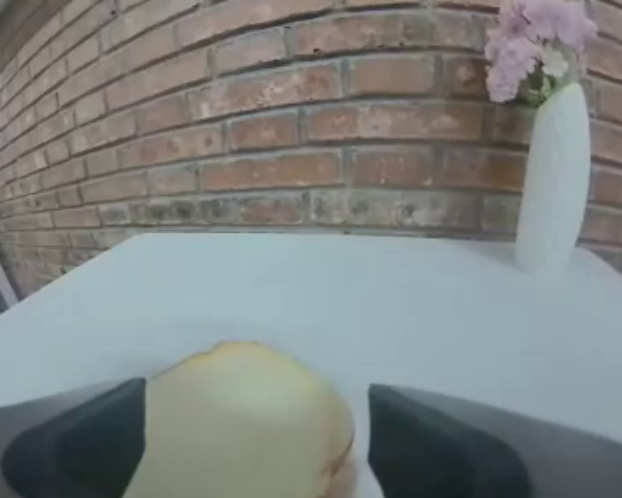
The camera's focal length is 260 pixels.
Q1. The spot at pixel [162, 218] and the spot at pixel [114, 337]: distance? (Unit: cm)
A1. I'd say 30.1 cm.

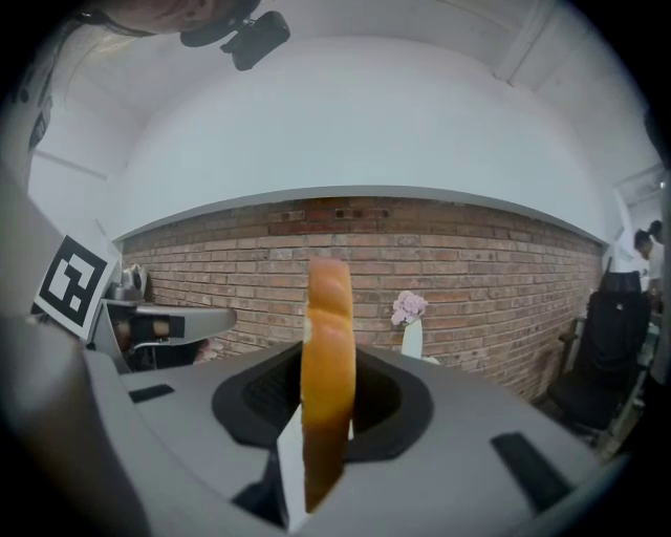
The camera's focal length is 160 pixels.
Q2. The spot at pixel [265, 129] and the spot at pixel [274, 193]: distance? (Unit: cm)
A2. I'd say 32.5 cm.

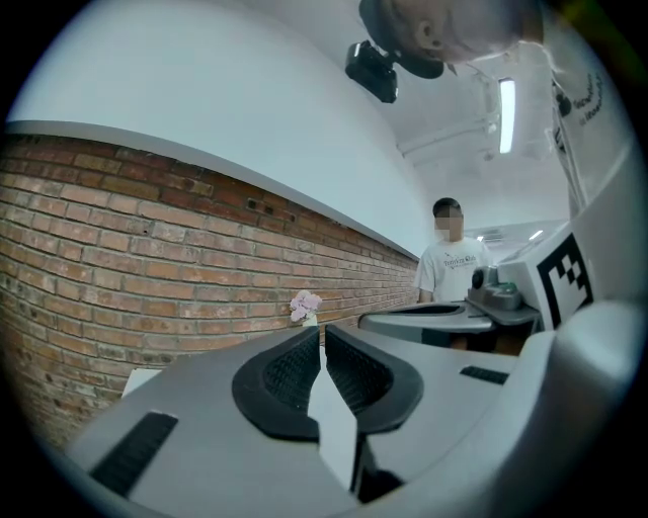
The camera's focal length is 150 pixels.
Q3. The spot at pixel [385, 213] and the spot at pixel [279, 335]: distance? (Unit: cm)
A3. I'd say 111.8 cm.

